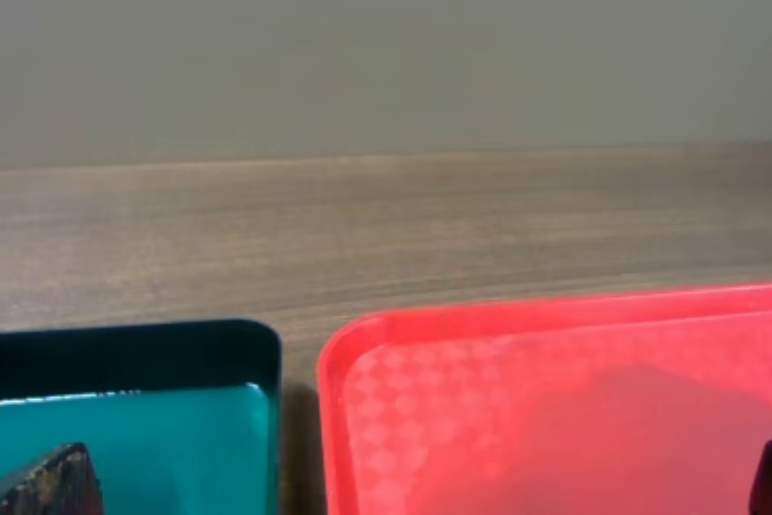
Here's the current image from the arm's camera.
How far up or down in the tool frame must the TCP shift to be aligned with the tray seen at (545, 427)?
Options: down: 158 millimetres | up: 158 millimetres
down: 158 millimetres
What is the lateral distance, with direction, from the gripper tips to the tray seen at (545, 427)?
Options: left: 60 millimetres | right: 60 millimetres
right: 60 millimetres
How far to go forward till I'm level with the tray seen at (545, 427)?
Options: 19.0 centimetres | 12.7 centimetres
19.0 centimetres
